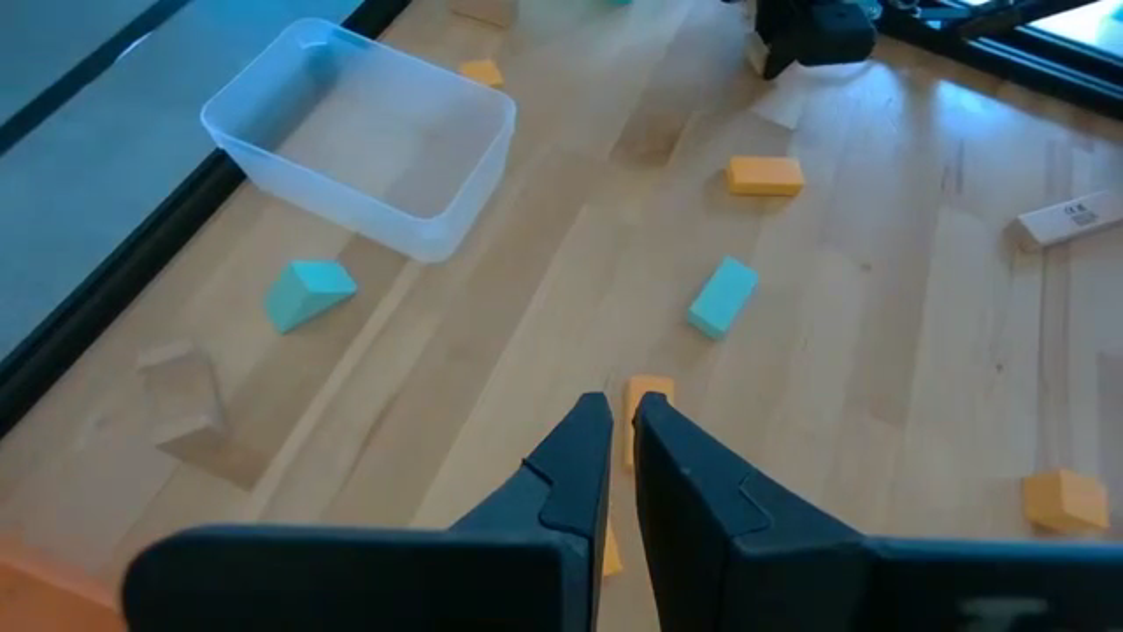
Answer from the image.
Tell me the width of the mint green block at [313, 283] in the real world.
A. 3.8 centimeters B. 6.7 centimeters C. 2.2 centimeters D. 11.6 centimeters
A.

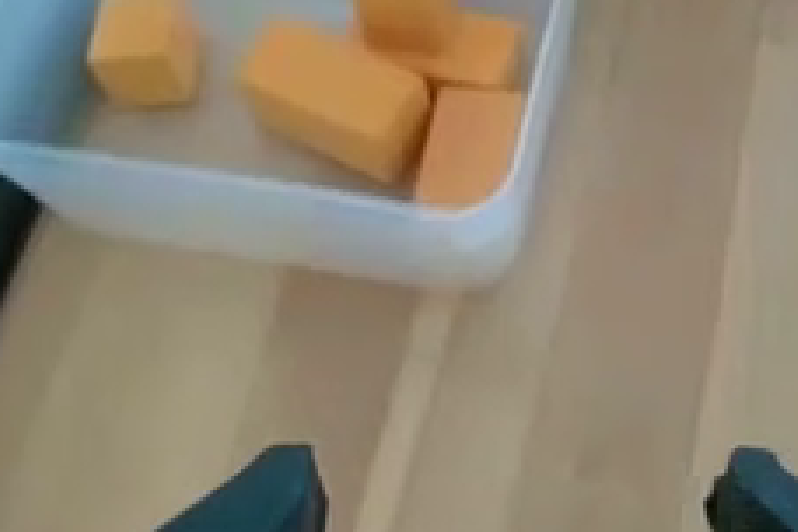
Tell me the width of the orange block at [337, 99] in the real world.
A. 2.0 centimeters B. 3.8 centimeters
B.

